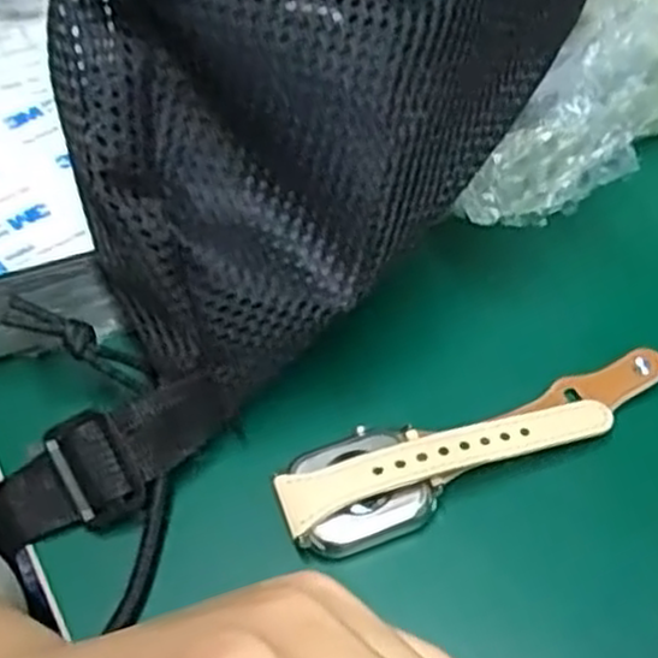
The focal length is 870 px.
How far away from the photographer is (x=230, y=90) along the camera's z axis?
0.241 meters

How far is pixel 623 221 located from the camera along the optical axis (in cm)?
36.9

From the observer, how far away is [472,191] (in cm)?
28.3

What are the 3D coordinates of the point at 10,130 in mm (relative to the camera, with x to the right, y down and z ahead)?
(-103, -64, 321)

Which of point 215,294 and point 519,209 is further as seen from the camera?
point 519,209

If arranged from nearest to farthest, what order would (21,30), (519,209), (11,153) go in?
(519,209) < (11,153) < (21,30)

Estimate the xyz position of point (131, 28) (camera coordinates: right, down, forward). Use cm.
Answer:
(-4.6, -7.1, 23.3)

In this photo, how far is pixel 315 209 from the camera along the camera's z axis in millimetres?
256

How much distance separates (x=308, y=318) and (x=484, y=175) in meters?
0.076

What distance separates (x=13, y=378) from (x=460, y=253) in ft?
0.550

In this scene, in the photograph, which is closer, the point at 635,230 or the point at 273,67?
the point at 273,67

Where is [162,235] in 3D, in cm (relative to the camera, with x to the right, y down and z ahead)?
(-4.1, -2.3, 23.9)

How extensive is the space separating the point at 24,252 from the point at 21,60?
0.091m

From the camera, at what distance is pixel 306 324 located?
0.857 feet

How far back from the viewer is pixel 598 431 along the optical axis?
264mm

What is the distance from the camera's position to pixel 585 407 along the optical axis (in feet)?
0.881

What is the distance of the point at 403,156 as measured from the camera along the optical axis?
0.252 meters

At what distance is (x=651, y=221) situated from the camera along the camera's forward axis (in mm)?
371

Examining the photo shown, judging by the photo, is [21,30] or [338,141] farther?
[21,30]

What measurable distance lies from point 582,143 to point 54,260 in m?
0.171

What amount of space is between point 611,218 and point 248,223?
0.180 meters

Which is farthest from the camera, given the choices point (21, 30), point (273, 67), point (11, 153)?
point (21, 30)

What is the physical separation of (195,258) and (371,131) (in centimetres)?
5.8
